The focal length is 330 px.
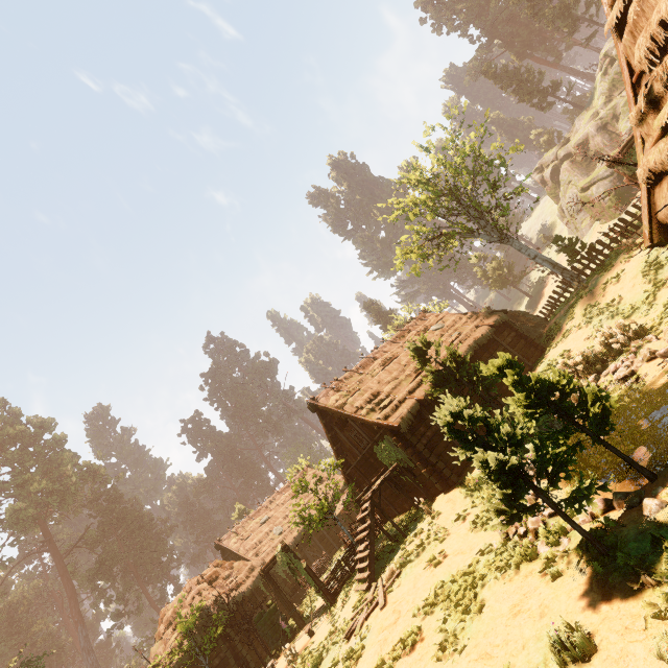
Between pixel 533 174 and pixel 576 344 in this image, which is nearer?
pixel 576 344

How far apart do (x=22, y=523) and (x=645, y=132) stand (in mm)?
64756

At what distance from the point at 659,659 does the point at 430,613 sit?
18.9 ft

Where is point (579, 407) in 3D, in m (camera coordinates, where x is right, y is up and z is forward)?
(5.11, -1.53, 6.94)

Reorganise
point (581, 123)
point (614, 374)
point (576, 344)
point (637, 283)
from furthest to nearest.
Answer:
point (581, 123) → point (576, 344) → point (637, 283) → point (614, 374)

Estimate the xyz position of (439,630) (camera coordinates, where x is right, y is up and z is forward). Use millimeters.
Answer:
(2391, -6703, 7539)

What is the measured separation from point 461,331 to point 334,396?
931cm

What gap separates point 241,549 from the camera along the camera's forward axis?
28.1 meters

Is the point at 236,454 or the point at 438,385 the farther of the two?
the point at 236,454

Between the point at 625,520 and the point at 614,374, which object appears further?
the point at 614,374

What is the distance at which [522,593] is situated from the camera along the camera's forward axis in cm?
667

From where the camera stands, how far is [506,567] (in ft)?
25.1

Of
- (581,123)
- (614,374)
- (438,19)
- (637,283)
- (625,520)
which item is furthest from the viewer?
(438,19)

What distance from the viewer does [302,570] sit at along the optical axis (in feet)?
54.9

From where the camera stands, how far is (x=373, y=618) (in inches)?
413

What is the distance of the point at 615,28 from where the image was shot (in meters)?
6.38

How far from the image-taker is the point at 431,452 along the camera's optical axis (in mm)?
15203

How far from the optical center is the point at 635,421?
9656 millimetres

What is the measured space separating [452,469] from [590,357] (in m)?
7.46

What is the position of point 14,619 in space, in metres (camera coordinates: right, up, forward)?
(-45.71, -40.78, 47.72)

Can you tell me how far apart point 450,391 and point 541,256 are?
44.5ft

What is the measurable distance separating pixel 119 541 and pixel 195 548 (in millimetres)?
31097

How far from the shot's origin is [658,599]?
448cm
